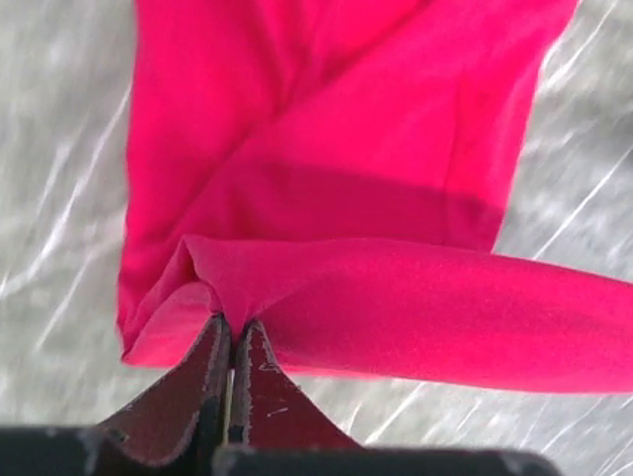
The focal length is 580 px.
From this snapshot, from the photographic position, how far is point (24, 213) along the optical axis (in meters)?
0.240

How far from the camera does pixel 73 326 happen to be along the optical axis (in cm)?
27.5

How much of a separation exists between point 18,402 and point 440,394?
295 mm

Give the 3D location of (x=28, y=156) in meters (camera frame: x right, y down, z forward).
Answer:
(-0.119, -0.034, 0.231)

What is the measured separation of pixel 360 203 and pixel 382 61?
70 mm

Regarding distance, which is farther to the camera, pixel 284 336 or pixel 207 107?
pixel 207 107

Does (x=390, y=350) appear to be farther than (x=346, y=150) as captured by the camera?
No

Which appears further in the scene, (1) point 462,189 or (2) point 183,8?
(1) point 462,189

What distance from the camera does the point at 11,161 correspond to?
22.8 centimetres

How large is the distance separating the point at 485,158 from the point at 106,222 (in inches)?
7.98

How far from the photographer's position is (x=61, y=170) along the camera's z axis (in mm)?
240

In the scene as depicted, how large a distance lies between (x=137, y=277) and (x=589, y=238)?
1.070 feet

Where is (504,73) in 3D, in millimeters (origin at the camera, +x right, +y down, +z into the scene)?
(96, -84, 311)

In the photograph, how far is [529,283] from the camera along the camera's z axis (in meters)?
0.179

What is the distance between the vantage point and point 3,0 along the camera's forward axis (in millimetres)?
204

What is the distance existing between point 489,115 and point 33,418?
0.944 feet

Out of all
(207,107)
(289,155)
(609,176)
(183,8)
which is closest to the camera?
(183,8)

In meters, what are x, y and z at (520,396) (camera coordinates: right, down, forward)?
(0.169, 0.132, 0.495)

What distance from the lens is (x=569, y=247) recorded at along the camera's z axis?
0.429 metres

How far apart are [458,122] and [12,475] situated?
0.308 m

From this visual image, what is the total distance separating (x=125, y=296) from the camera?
0.887ft

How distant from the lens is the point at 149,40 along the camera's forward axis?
0.226 metres

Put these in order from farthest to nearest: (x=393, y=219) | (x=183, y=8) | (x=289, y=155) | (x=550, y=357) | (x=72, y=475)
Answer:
(x=393, y=219) → (x=289, y=155) → (x=183, y=8) → (x=550, y=357) → (x=72, y=475)
